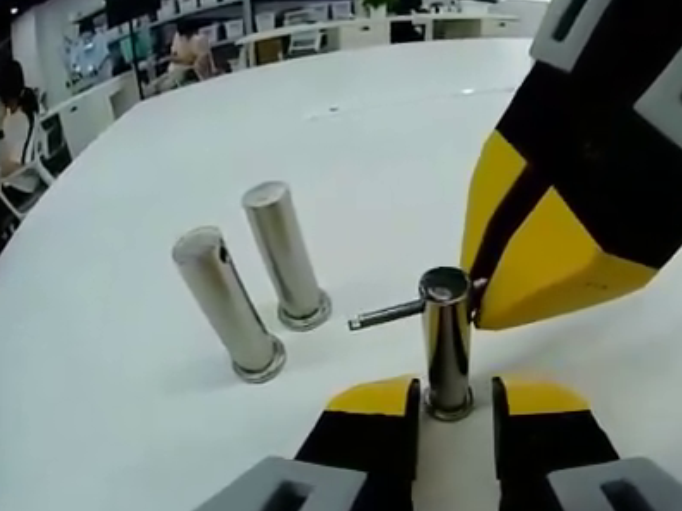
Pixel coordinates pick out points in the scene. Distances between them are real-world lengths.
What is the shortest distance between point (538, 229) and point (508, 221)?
15mm

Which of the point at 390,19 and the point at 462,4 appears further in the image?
the point at 462,4

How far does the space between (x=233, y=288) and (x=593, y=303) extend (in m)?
0.109

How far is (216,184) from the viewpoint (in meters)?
0.305

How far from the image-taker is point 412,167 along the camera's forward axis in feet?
0.881

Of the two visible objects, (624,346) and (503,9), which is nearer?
(624,346)

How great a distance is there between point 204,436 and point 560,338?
6.06 inches

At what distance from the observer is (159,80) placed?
10.676 ft

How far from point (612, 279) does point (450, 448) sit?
0.274 feet

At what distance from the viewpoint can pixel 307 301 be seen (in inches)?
6.34

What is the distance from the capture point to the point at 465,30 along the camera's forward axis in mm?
2757

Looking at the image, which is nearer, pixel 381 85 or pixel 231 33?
pixel 381 85

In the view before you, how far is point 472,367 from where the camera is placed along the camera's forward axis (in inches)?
5.18

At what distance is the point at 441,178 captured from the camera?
25.1cm

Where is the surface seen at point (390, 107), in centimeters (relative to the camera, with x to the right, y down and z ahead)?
(5.2, -17.3, 40.1)

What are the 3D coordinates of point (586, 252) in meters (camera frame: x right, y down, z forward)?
(0.042, 0.000, 0.052)

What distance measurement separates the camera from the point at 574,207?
0.056m
